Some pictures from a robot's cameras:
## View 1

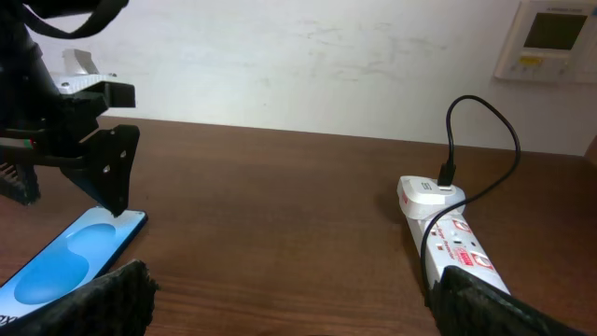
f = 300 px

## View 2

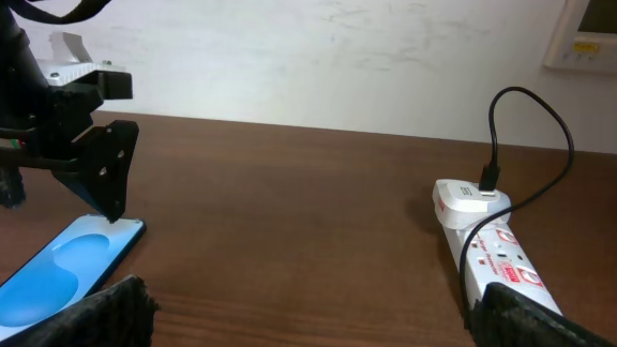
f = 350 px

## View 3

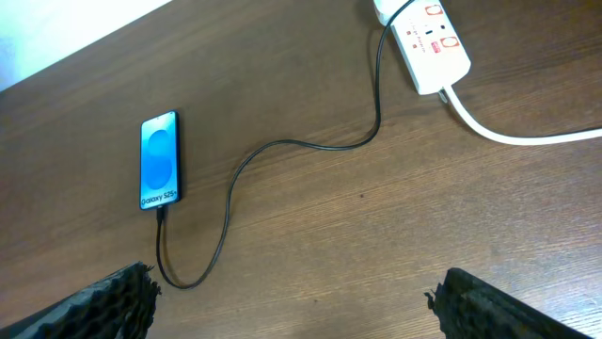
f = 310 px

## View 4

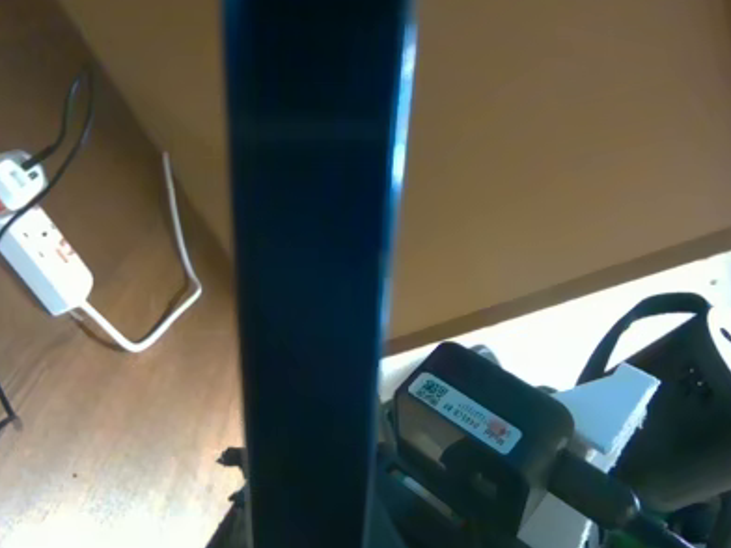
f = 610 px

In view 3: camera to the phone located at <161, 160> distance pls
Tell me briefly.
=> Depth: 487 millimetres.
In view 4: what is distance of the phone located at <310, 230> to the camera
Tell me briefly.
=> 47 millimetres or so.
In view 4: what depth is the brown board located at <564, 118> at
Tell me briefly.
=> Depth: 842 millimetres.
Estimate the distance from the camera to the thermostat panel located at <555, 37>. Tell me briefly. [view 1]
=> Depth: 511 millimetres.
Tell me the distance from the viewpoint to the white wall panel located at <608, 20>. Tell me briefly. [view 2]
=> That's 499 millimetres.
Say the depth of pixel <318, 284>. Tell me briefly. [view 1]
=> Looks like 298 millimetres.
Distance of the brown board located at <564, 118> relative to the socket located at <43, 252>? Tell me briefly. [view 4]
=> Somewhere around 667 millimetres.
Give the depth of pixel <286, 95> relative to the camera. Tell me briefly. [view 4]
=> 43 millimetres or so.
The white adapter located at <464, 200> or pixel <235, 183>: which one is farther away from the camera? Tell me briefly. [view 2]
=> Pixel <235, 183> sits farther back.
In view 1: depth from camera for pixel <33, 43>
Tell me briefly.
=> It's 203 millimetres away.
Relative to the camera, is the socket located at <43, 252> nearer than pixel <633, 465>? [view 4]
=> No
